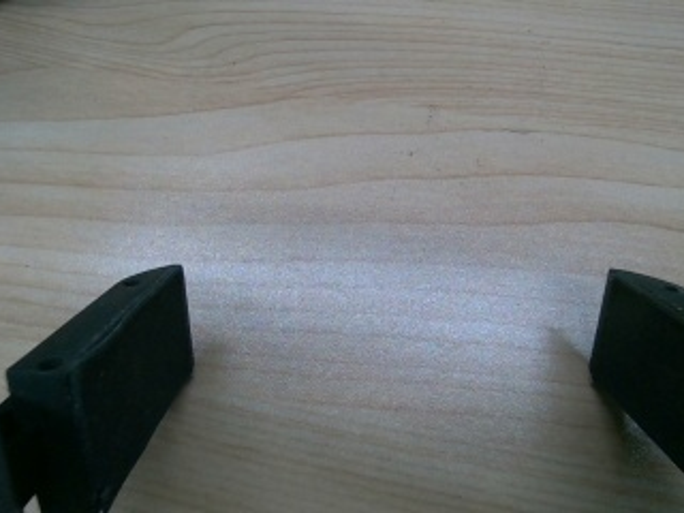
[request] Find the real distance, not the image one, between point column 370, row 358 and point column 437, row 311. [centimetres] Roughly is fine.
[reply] 2 cm
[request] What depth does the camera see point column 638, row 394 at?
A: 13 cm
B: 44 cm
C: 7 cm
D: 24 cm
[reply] C
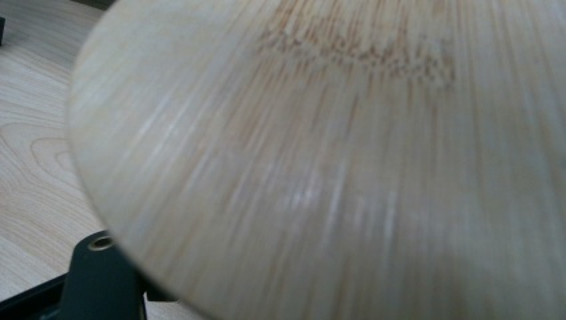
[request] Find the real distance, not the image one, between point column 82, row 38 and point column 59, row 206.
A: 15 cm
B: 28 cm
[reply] A
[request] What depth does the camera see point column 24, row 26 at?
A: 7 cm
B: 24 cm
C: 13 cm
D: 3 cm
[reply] B
